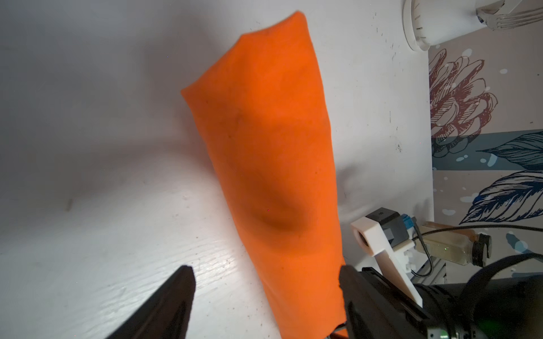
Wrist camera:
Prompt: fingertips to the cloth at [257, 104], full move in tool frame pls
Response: left 0.6 cm, up 7.0 cm, forward 4.0 cm

